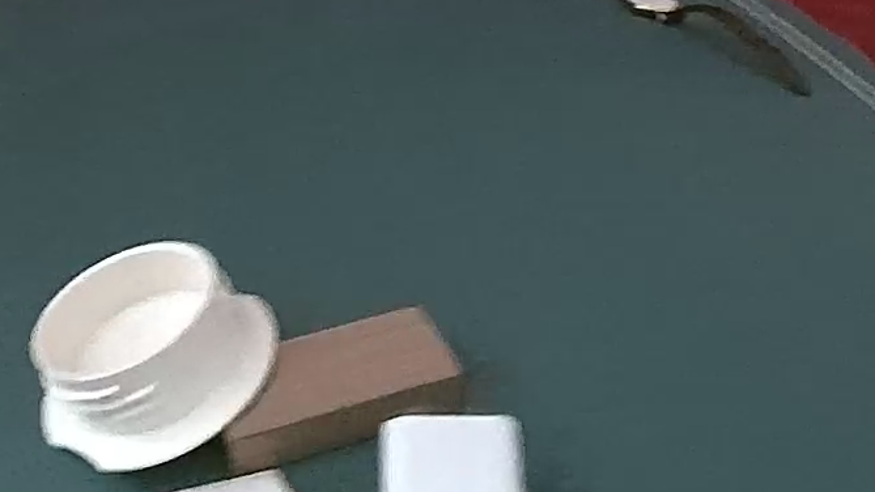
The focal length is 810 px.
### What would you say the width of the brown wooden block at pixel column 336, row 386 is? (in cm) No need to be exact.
My estimate is 3 cm.

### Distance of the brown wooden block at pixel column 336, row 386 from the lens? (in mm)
Roughly 192 mm.

